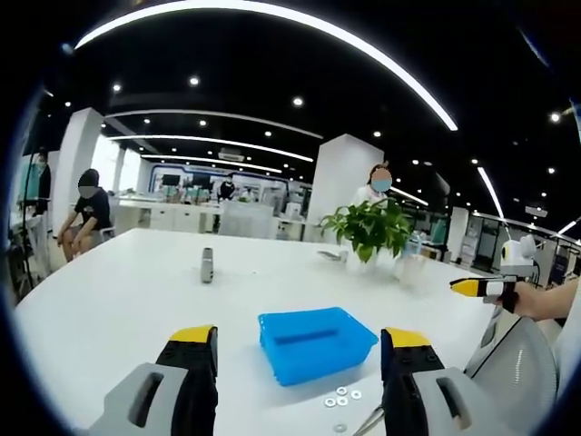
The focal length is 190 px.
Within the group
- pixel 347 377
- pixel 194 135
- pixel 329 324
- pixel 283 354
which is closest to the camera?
pixel 347 377

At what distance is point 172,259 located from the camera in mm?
546

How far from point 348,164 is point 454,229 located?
3883 millimetres

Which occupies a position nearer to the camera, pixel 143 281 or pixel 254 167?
pixel 143 281

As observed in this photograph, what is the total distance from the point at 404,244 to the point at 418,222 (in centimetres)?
448.0

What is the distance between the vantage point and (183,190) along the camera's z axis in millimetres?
4196

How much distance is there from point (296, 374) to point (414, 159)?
4.069 m

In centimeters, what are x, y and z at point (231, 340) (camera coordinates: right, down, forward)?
(-11.8, 17.5, 27.6)

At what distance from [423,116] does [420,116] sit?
4.2 cm

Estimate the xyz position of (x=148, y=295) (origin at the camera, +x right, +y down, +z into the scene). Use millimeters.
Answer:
(-342, 131, 311)

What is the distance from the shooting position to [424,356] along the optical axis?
0.216 feet

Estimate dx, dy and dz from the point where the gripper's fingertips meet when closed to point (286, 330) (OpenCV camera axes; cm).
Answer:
(-3.0, 10.5, 19.1)

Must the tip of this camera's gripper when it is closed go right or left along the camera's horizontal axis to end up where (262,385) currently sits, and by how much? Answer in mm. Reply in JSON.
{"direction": "left", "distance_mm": 55}

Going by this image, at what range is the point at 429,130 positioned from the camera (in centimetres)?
209.3

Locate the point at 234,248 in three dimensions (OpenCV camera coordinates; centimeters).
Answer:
(-30.5, 5.3, 83.7)

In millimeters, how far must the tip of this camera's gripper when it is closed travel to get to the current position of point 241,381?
178

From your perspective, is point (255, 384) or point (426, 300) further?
point (426, 300)

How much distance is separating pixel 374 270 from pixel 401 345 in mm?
829

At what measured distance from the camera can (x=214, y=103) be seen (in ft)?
7.858

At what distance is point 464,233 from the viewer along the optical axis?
3804mm

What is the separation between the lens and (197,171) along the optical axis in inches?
180.90

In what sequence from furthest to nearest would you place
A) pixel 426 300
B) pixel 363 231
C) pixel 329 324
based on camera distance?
pixel 363 231, pixel 426 300, pixel 329 324

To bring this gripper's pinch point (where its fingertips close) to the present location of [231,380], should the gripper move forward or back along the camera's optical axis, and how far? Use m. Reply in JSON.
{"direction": "forward", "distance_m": 0.077}

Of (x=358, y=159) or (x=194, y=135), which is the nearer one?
(x=358, y=159)

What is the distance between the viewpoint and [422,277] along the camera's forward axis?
839 mm

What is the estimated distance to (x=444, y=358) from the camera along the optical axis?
0.250 metres

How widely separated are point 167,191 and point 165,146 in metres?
1.646
